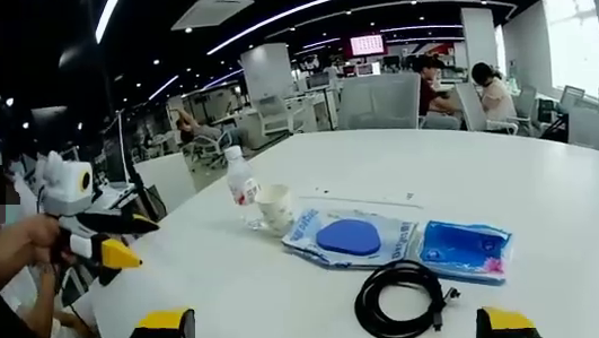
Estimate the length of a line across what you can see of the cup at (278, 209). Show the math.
Actual size ≈ 6.2 cm
Edges: (261, 214), (293, 206)
Size in pixels = √((293 - 261)² + (214 - 206)²) = 33 px
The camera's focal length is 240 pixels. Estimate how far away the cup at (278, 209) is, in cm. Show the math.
Distance = focal length · actual size / size in pixels = 240 · 6.2 / 33 = 45.1 cm
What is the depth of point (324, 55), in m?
3.422
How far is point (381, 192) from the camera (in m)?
0.546
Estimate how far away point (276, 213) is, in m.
0.434
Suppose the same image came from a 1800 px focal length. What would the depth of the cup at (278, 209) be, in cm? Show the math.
Distance = focal length · actual size / size in pixels = 1800 · 6.2 / 33 = 338.2 cm
